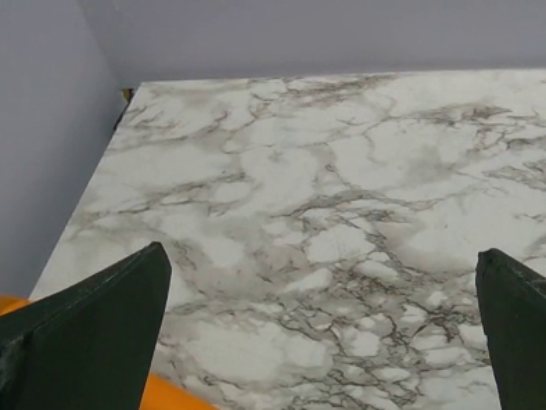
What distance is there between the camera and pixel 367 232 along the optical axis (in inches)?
18.78

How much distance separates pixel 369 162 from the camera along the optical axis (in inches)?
20.98

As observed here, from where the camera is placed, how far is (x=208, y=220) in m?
0.52

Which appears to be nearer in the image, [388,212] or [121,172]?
[388,212]

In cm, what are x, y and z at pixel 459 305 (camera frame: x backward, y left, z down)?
(-41.1, -14.6, 7.9)

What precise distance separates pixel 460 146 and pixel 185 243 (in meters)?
0.28

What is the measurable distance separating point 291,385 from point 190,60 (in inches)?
16.84

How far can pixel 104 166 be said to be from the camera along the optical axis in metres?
0.60

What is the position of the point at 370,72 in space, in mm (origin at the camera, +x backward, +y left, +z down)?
(-634, -116, -157)

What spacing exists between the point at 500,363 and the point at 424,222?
14.19 inches

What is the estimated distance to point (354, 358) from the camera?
1.315ft

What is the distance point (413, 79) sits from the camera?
2.003ft

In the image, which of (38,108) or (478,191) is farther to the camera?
(38,108)

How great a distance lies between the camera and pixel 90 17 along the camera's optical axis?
653 mm

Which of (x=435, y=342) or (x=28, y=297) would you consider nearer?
(x=435, y=342)

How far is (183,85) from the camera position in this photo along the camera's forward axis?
681mm

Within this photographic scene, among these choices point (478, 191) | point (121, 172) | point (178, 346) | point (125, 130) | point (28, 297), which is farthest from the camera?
point (125, 130)

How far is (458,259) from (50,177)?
16.11 inches

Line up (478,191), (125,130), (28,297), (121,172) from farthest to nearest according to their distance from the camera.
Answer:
(125,130) > (121,172) > (28,297) > (478,191)

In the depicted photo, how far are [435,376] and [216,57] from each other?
452 millimetres

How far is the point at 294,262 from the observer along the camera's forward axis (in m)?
0.47

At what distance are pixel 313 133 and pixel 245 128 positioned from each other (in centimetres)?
7.8

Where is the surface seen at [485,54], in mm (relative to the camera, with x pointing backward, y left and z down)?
(-592, -243, -172)
